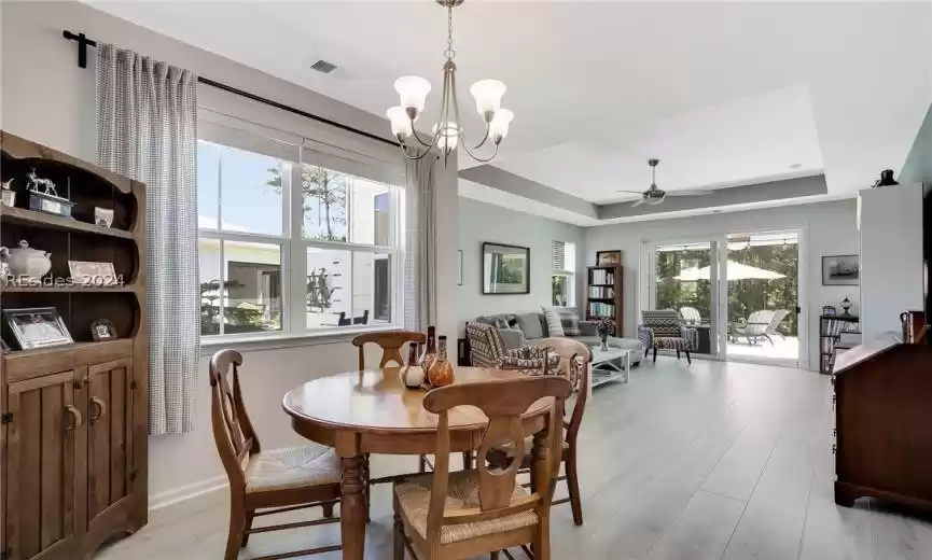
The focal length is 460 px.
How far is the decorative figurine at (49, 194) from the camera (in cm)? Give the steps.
Edges: (34, 168), (34, 210)
Actual size ≈ 17.2 cm
Apparent size = 210 - 168 = 42 px
Distance = focal length * actual size / apparent size = 460 * 17.2 / 42 = 188.4 cm
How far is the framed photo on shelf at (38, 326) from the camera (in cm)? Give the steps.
Edges: (2, 311), (74, 342)
Actual size ≈ 30.4 cm
Apparent size = sqrt((74 - 2)^2 + (342 - 311)^2) = 78 px
Distance = focal length * actual size / apparent size = 460 * 30.4 / 78 = 179.3 cm
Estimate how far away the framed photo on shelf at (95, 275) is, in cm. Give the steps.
Edges: (69, 273), (122, 275)
Actual size ≈ 23.3 cm
Apparent size = sqrt((122 - 69)^2 + (275 - 273)^2) = 53 px
Distance = focal length * actual size / apparent size = 460 * 23.3 / 53 = 202.2 cm
